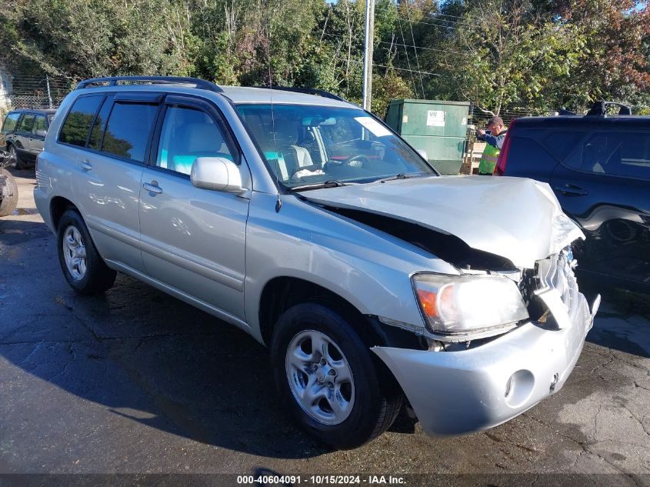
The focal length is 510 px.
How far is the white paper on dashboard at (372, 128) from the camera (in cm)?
407.0
